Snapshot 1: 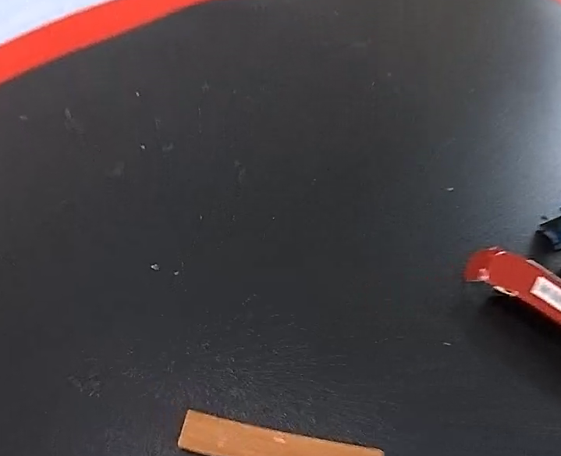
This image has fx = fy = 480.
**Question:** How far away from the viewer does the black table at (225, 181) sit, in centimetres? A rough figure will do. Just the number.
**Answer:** 21

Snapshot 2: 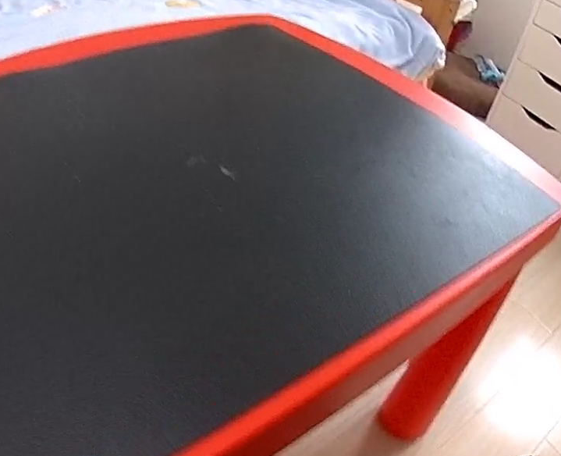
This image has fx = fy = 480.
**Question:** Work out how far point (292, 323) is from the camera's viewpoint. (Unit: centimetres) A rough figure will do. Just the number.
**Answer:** 24

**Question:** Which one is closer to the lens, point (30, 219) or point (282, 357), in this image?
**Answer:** point (282, 357)

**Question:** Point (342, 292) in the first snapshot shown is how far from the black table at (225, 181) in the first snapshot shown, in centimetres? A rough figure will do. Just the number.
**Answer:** 7

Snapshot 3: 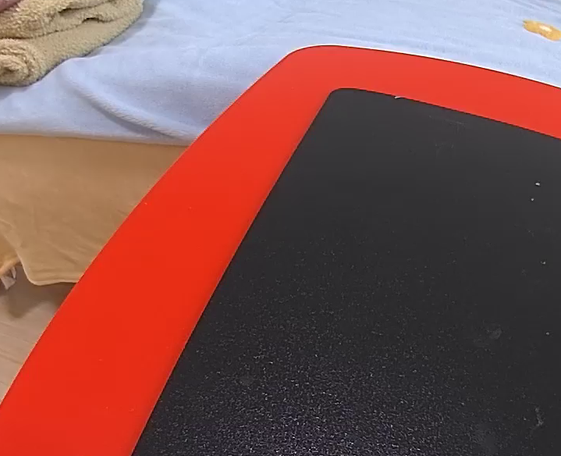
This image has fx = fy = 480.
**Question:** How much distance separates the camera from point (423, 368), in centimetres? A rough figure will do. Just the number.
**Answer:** 13

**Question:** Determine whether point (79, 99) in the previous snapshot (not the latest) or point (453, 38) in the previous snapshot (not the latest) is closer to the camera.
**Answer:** point (79, 99) in the previous snapshot (not the latest)

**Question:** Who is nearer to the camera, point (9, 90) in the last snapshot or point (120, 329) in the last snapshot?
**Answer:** point (120, 329) in the last snapshot

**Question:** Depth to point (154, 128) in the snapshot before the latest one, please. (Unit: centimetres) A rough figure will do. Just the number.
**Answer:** 37

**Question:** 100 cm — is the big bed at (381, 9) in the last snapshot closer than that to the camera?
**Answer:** Yes

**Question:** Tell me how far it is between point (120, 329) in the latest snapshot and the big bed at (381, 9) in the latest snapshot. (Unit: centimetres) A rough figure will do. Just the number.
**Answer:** 57

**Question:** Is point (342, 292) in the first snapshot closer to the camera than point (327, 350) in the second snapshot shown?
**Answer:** Yes

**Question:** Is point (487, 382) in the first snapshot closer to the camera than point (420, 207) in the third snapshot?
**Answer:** Yes

